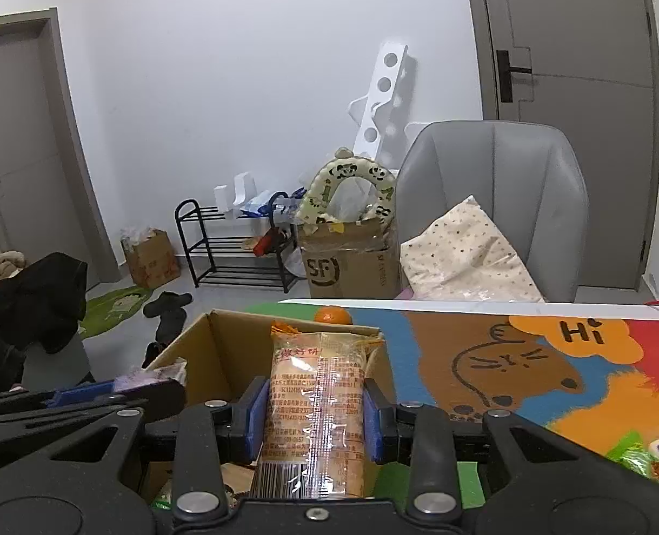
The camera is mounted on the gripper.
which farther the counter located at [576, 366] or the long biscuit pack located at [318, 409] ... counter
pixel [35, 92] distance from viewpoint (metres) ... 1.95
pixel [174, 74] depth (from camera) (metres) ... 1.99
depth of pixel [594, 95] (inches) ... 54
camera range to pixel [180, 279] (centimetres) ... 247
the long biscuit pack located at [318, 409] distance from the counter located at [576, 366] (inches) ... 13
